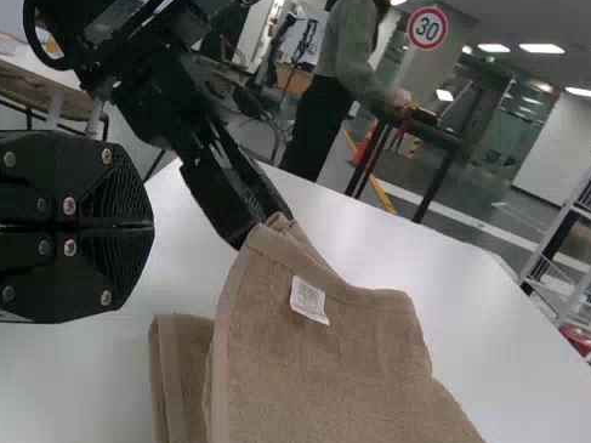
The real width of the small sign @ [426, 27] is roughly 0.43 meters.
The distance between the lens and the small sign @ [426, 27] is 5.05 meters.
